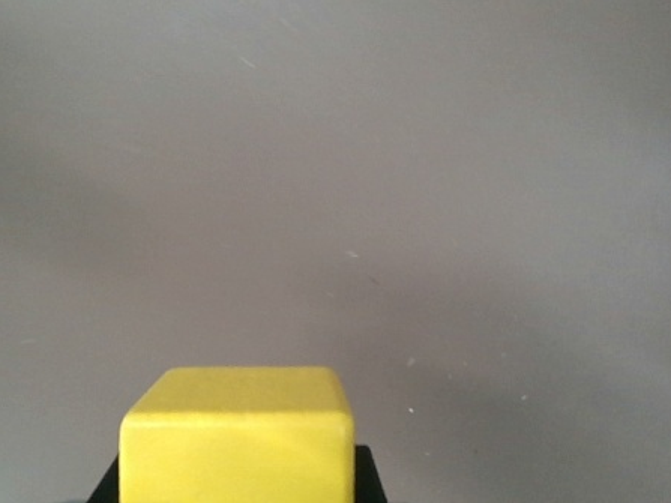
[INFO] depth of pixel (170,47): 36.4 cm
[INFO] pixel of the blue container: not visible
